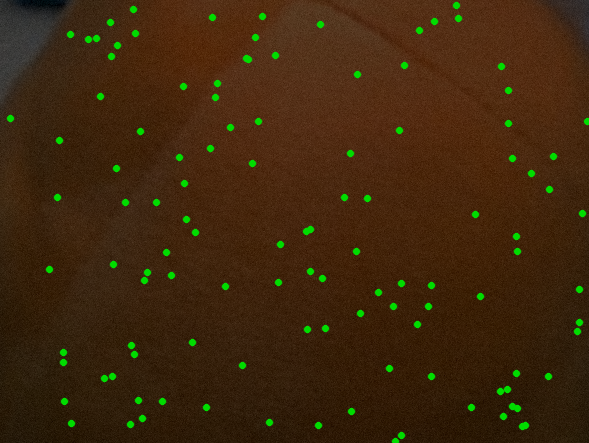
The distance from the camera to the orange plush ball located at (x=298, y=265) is 7.6 cm.
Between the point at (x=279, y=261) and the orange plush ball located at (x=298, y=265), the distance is 0.2 cm.
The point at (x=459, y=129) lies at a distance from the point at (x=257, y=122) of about 2.4 cm.
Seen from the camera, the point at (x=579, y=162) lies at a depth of 9.0 cm.
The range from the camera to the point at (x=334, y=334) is 7.7 cm.
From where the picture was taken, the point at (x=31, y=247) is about 8.1 cm away.
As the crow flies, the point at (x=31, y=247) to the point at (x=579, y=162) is 6.0 cm.
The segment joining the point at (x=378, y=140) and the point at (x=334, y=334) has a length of 1.9 cm.
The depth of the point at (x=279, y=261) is 7.6 cm.
